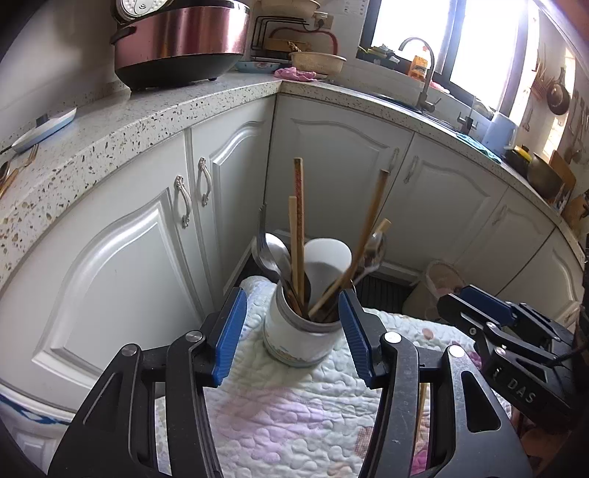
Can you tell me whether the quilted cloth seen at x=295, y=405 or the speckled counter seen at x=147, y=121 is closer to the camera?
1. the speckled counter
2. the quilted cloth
1

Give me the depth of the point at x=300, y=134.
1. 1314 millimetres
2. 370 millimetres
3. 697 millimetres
3

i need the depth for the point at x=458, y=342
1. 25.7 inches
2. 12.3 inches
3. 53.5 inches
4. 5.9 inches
2

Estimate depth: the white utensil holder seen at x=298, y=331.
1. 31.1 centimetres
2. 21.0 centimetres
2

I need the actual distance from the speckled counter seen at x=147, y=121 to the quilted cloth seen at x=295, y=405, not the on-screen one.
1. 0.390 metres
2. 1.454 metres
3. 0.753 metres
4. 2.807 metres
1

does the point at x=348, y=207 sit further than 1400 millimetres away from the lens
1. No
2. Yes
1

